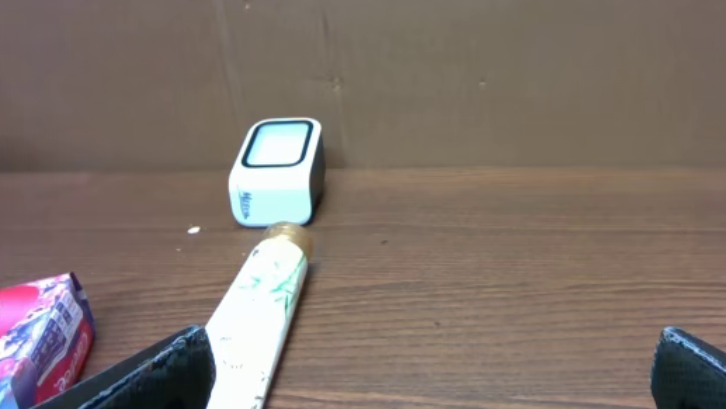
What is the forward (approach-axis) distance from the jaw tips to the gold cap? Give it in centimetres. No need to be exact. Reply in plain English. 30 centimetres more.
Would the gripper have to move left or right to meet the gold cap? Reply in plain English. Left!
